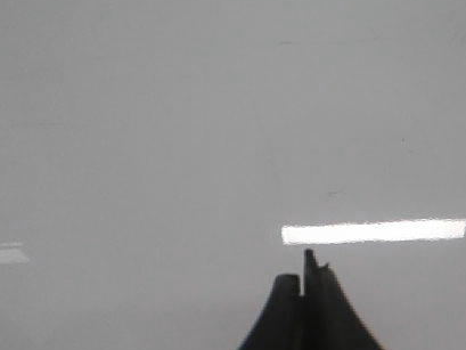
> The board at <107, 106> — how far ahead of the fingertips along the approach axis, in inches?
9.5
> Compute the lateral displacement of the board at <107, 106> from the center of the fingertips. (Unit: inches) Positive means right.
-4.7
